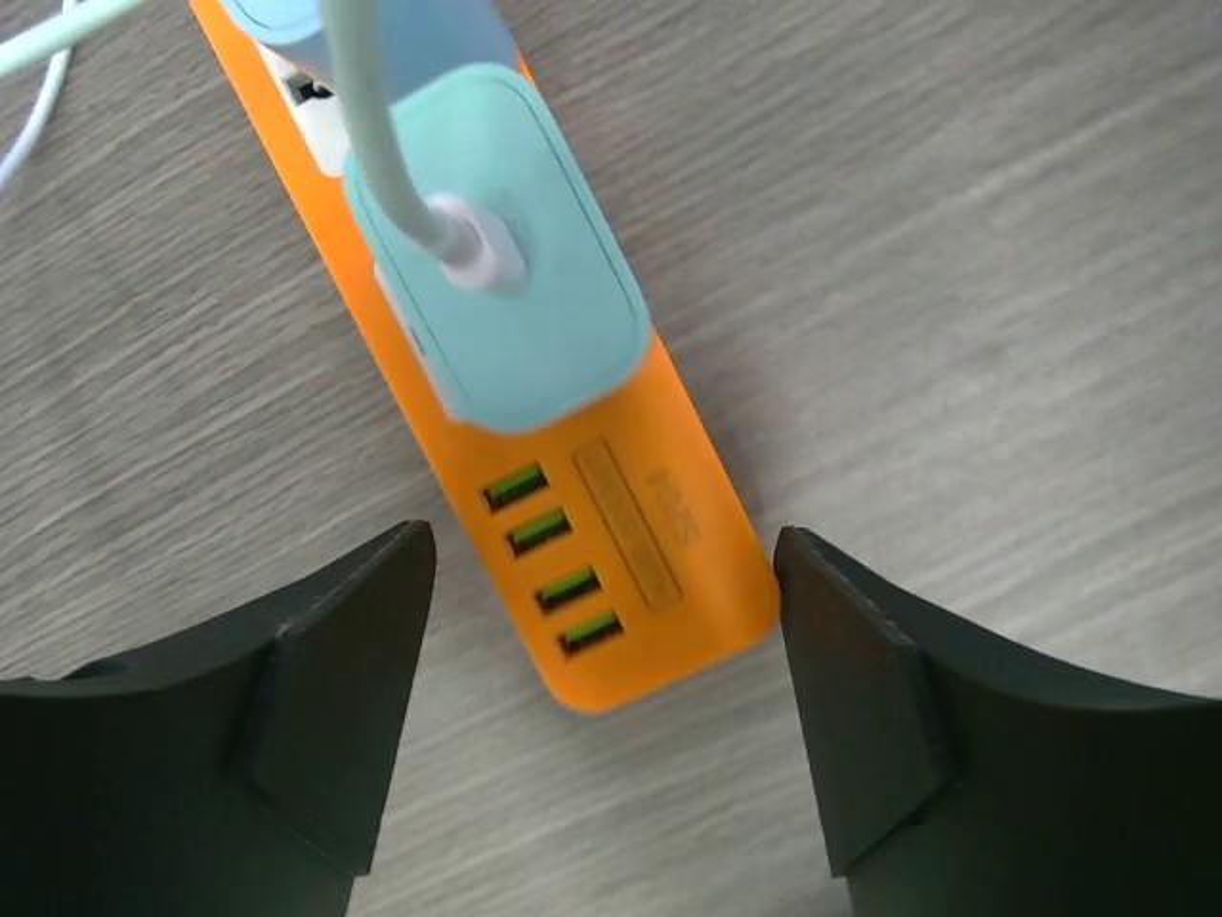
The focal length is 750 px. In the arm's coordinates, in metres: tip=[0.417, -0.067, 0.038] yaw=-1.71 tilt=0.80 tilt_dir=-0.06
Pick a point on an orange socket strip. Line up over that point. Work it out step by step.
Orange socket strip: pixel (621, 553)
Going straight down, the gripper lands at: (599, 548)
Gap right in the image ≈ 0.005 m
Gap up in the image ≈ 0.001 m
Image right, in the arm's axes = (cos(yaw), sin(yaw)) = (cos(-1.71), sin(-1.71)) = (-0.139, -0.990)
Image up, in the arm's axes = (-sin(yaw), cos(yaw)) = (0.990, -0.139)
Move = gap right × image right + gap up × image up = 0.005 × (-0.139, -0.990) + 0.001 × (0.990, -0.139) = (0.000, -0.005) m
Goal = tip + move = (0.417, -0.067) + (0.000, -0.005) = (0.417, -0.072) m
Length of the move = √(0.000² + (-0.005)²) = 0.005 m
Already lined up (within 0.02 m)? 0.005 < 0.02, so yes
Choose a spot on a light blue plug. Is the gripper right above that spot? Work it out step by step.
Light blue plug: pixel (527, 358)
Going straight down, the gripper lands at: (599, 548)
Gap right in the image ≈ -0.004 m
Gap up in the image ≈ 0.035 m
Image right, in the arm's axes = (cos(yaw), sin(yaw)) = (cos(-1.71), sin(-1.71)) = (-0.139, -0.990)
Image up, in the arm's axes = (-sin(yaw), cos(yaw)) = (0.990, -0.139)
Move = gap right × image right + gap up × image up = -0.004 × (-0.139, -0.990) + 0.035 × (0.990, -0.139) = (0.035, -0.001) m
Goal = tip + move = (0.417, -0.067) + (0.035, -0.001) = (0.452, -0.068) m
Length of the move = √(0.035² + (-0.001)²) = 0.035 m
Lined up (within 0.02 m)? 0.035 ≥ 0.02, so no
